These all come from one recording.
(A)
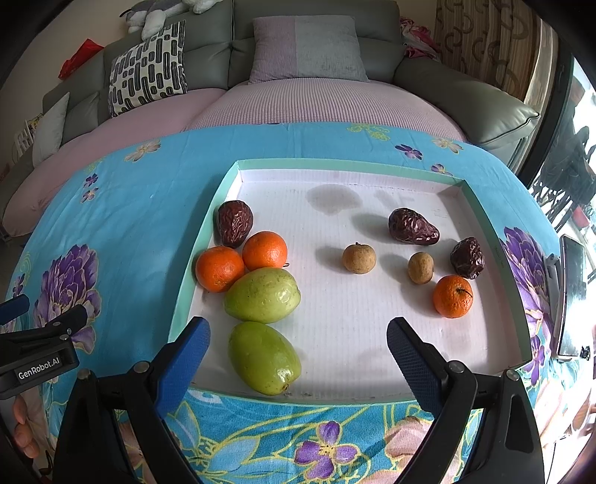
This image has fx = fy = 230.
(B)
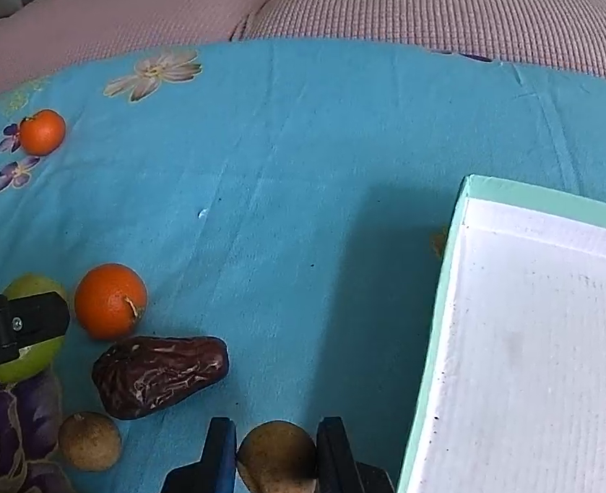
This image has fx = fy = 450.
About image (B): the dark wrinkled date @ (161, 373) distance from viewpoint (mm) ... 158
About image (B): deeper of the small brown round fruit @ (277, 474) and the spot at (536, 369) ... spot at (536, 369)
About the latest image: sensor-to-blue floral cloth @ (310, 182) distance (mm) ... 245
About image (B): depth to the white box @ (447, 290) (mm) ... 158
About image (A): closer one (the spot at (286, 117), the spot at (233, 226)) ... spot at (233, 226)
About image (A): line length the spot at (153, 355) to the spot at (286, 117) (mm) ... 473
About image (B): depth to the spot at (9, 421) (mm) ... 170
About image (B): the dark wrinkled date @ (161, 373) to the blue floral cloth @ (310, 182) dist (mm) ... 133
